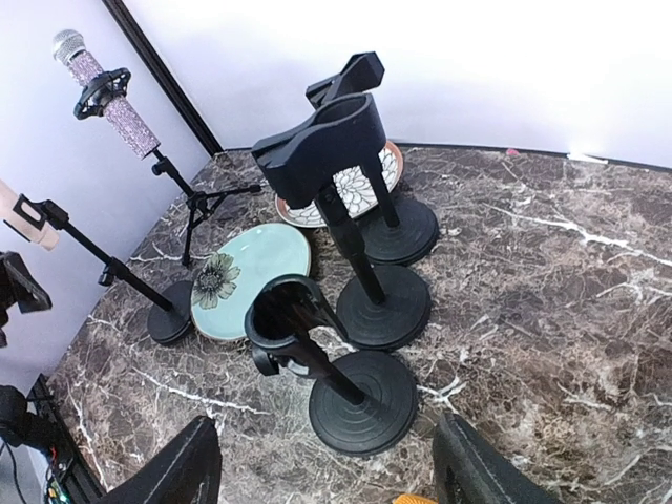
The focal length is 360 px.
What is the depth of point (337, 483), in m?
0.296
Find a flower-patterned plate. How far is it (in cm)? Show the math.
Position in the image: (269, 251)
Endpoints: (197, 326), (295, 229)
Size in pixels = √((295 - 197)² + (326 - 229)²) = 138 px
Actual size ≈ 19.5 cm
Distance = focal length × actual size / size in pixels = 360 × 19.5 / 138 = 50.9 cm
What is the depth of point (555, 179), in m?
0.416
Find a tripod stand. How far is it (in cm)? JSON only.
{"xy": [200, 200], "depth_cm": 62.3}
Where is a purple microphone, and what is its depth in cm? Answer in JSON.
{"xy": [70, 51], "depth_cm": 35.1}
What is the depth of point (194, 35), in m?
0.615
